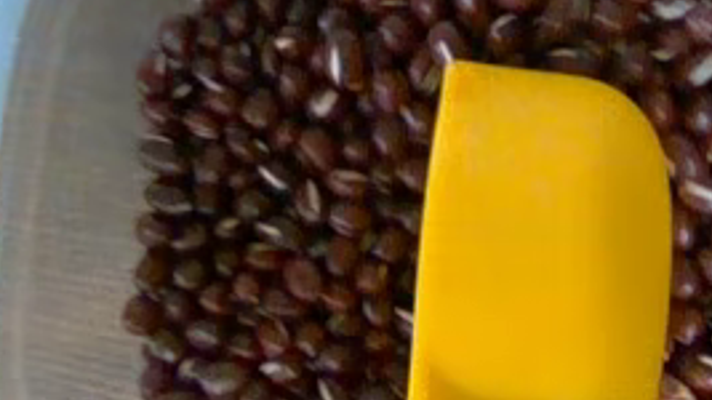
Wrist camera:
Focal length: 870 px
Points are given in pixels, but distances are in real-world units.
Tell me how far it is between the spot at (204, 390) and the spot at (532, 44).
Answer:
7.6 cm
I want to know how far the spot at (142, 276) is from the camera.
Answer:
14.5 cm
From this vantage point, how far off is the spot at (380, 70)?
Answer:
13.7 cm
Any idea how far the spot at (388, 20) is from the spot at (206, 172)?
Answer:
3.8 cm
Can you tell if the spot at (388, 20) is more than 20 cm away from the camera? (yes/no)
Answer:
No
